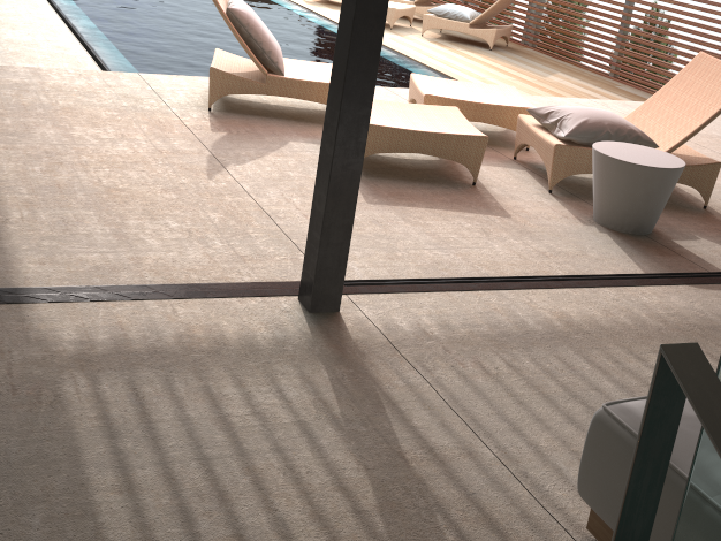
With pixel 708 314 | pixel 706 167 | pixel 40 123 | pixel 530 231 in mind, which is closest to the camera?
pixel 708 314

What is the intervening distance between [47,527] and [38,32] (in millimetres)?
8081

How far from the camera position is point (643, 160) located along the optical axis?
5.28m

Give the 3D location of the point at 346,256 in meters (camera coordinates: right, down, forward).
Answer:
(-0.05, -0.05, 3.77)

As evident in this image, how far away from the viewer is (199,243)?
170 inches

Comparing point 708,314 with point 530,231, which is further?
point 530,231

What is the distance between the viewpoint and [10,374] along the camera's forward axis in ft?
10.0

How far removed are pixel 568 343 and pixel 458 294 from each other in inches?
19.7

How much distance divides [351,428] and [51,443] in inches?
34.2

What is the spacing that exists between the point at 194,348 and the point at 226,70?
3.45 metres

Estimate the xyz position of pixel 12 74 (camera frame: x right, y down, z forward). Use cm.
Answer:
(-234, -131, 661)

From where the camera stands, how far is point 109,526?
98.3 inches

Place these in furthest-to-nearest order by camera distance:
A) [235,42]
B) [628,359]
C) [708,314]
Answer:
[235,42] > [708,314] > [628,359]

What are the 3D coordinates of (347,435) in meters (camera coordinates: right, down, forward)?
(-0.04, 0.48, 3.06)

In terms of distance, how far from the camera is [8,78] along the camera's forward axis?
21.3ft

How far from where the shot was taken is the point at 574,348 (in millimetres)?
3899

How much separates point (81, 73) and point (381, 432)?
15.5ft

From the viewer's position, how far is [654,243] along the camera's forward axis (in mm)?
5322

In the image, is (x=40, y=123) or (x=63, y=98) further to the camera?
(x=63, y=98)

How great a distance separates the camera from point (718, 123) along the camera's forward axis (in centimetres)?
873

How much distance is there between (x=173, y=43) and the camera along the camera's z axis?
10.2 m

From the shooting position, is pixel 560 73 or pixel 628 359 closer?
pixel 628 359

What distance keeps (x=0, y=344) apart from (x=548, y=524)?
5.65ft
